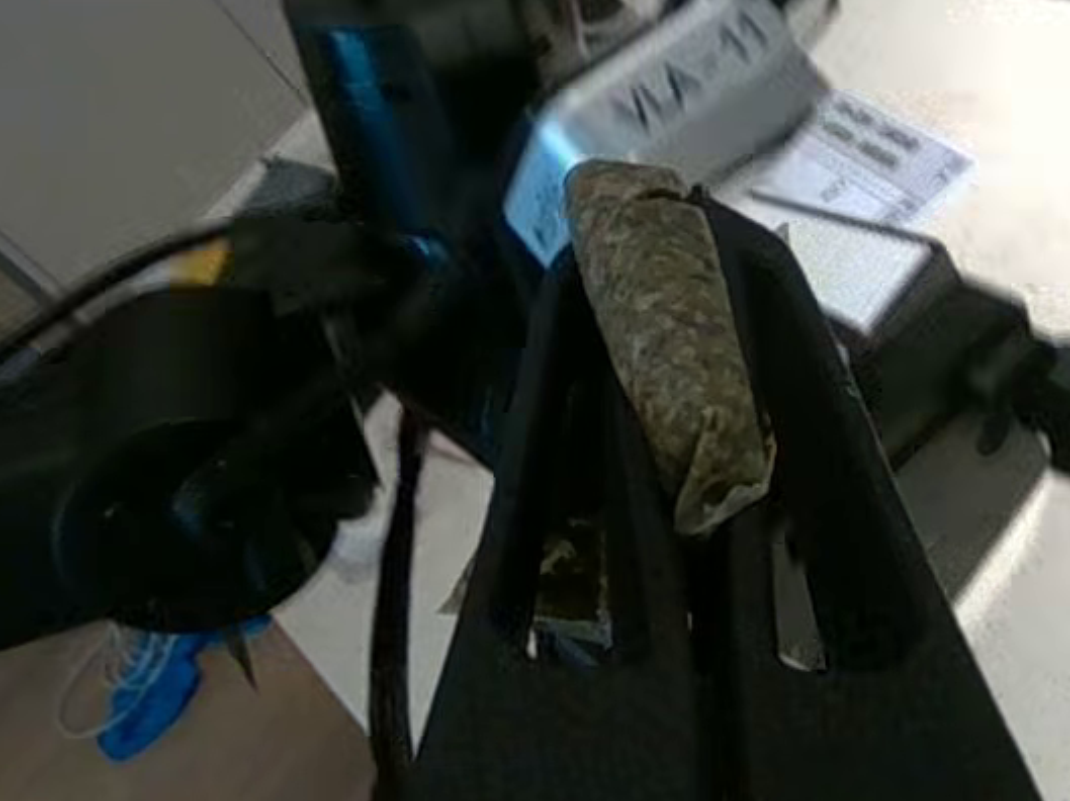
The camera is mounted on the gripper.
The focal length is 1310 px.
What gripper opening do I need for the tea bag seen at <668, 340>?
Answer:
Looks like 0.4 inches.
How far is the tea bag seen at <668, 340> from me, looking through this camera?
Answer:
The depth is 4.1 inches.
